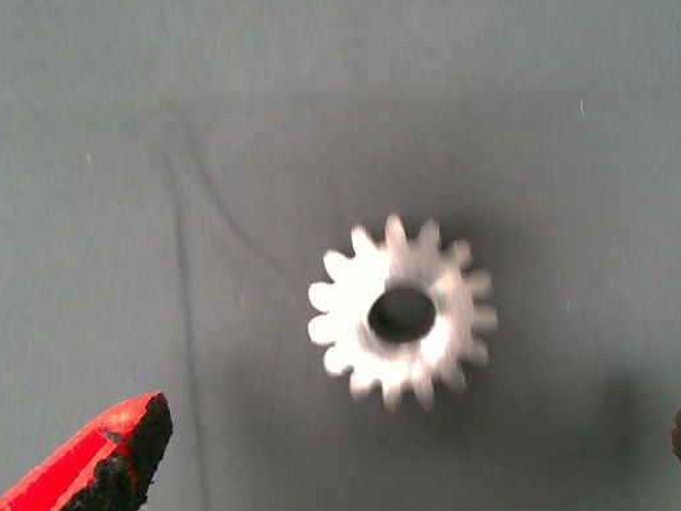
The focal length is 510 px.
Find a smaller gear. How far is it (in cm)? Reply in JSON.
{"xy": [401, 318], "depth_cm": 12.7}
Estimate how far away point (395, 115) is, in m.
0.132
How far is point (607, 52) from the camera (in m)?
0.129
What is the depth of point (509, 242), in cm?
13.6
